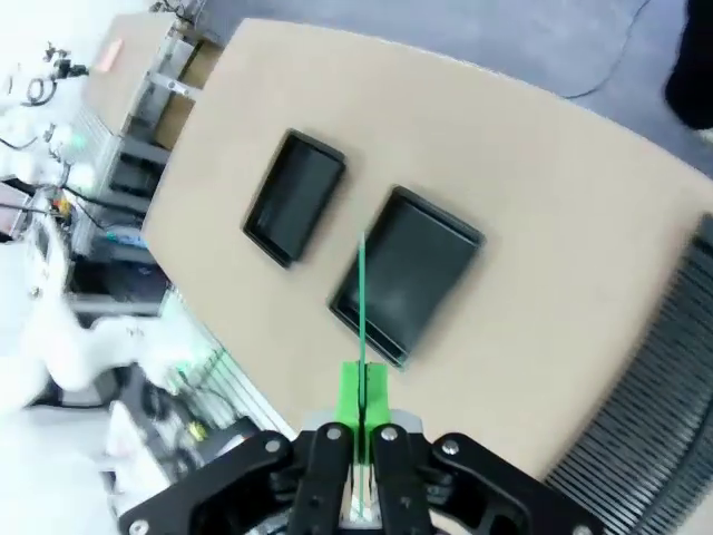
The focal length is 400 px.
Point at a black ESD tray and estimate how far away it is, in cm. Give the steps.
Position in the image: (301, 183)
Edges: (265, 251), (320, 142)
Size in the image = sqrt((320 - 265)^2 + (251 - 142)^2) = 122 px
Physical size ≈ 18.8 cm
Depth = focal length * physical size / size in the image = 400 * 18.8 / 122 = 61.6 cm
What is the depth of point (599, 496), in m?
0.330
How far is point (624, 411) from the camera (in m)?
0.332
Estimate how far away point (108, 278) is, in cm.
242.2
